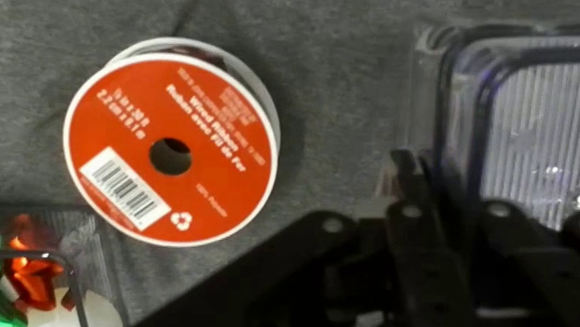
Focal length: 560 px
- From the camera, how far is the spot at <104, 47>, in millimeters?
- About 272 mm.
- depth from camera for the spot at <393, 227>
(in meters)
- About 0.121 m.
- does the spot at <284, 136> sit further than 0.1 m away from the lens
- Yes.
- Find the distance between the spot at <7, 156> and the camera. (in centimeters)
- About 30.0 cm.
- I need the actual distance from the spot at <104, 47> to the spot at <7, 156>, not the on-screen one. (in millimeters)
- About 82 mm.
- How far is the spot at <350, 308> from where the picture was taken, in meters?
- About 0.125 m.
